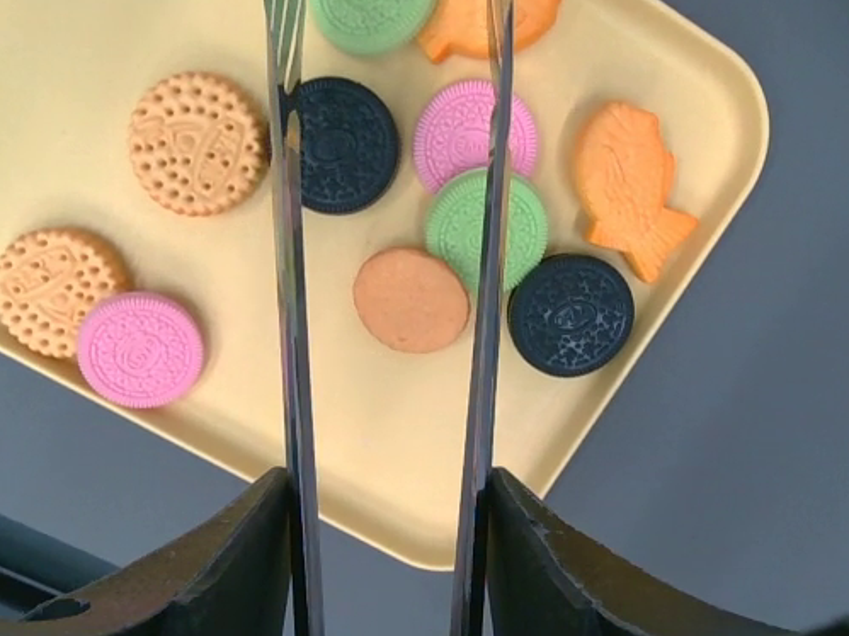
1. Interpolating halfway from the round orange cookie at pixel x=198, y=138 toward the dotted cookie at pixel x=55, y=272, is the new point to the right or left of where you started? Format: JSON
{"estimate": "left"}
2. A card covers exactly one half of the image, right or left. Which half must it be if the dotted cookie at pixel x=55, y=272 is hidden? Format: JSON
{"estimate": "left"}
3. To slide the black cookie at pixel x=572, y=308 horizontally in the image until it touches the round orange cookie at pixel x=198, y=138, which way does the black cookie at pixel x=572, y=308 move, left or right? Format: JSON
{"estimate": "left"}
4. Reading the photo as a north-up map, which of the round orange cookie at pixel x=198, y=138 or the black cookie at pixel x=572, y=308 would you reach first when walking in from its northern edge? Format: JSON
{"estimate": "the round orange cookie"}
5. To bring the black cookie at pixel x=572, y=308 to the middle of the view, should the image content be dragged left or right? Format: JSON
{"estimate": "left"}
